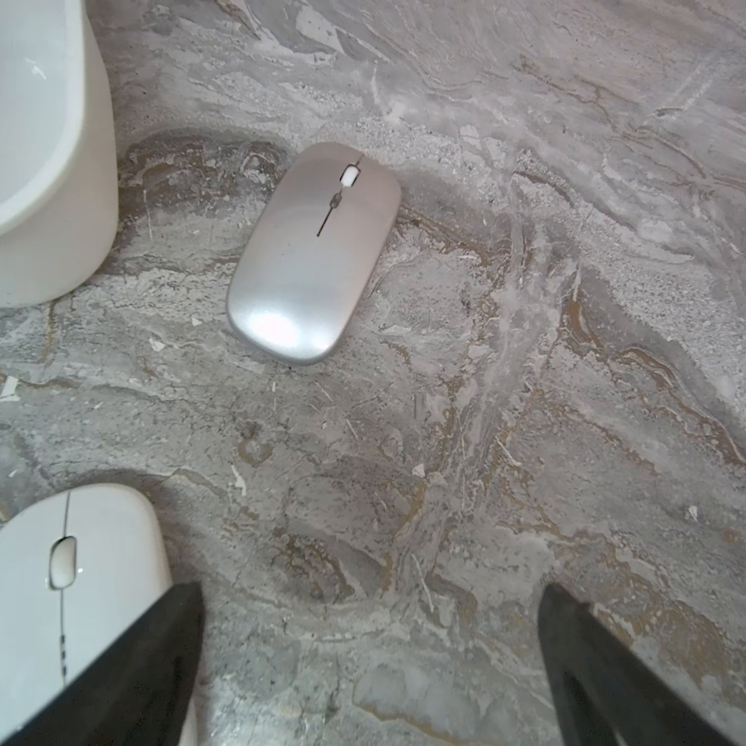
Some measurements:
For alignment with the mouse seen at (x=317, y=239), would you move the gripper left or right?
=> left
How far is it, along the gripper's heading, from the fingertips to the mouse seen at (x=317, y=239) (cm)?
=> approximately 13 centimeters
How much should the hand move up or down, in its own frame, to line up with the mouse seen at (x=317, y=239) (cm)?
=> up by 5 centimeters
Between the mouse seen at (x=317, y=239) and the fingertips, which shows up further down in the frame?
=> the fingertips
